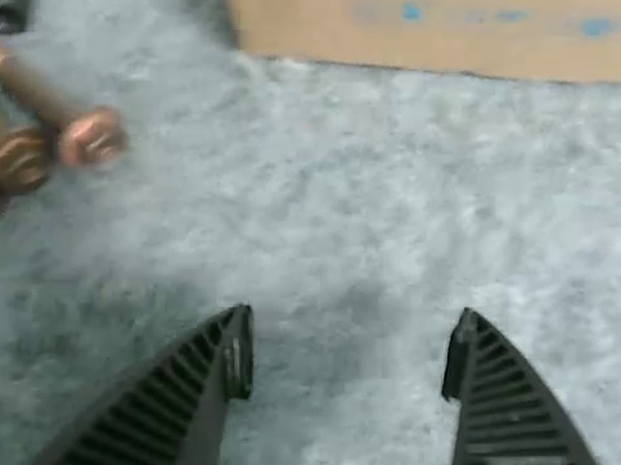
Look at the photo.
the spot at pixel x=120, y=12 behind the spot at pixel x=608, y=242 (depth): 0.9 inches
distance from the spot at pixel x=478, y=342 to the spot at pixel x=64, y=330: 4.0 inches
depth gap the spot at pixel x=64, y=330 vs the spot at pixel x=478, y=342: 1.4 inches
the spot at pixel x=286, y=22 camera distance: 5.8 inches
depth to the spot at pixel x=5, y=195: 6.2 inches
